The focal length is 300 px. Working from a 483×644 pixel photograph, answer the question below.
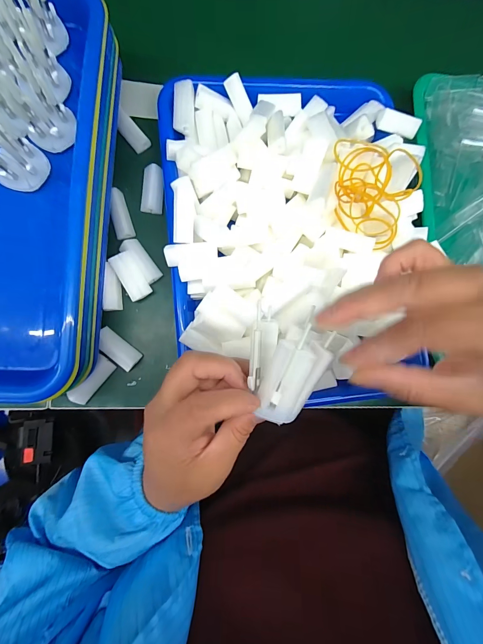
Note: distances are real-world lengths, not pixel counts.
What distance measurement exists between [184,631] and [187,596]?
0.60 inches

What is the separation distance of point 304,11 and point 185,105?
2.207ft

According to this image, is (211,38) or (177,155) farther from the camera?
(211,38)

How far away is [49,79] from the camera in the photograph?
24.3 cm

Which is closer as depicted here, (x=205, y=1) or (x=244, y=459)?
(x=244, y=459)

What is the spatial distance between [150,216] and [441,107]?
0.331m

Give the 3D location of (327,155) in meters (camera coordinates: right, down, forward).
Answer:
(0.079, -0.152, 0.279)

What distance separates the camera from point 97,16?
9.50 inches

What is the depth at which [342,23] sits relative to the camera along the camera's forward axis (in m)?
0.681

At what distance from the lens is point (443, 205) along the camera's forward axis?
0.344m

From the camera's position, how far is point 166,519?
0.224 metres

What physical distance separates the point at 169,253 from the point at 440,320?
0.211 m

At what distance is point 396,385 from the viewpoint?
156 millimetres

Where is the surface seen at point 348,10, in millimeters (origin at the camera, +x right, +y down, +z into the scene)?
(233, -681, 665)

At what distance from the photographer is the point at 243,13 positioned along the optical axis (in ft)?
2.347

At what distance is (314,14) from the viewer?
69.0 centimetres

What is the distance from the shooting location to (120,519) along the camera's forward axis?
0.227m

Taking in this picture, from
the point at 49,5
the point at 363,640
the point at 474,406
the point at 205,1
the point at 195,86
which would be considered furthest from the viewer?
the point at 205,1

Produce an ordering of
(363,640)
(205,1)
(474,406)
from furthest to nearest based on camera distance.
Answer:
(205,1) → (363,640) → (474,406)

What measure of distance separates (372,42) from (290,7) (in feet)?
0.678

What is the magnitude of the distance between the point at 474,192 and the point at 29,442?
0.736m

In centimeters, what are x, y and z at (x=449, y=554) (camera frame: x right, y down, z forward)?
(13.8, 15.4, 20.2)

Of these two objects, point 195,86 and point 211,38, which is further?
point 211,38
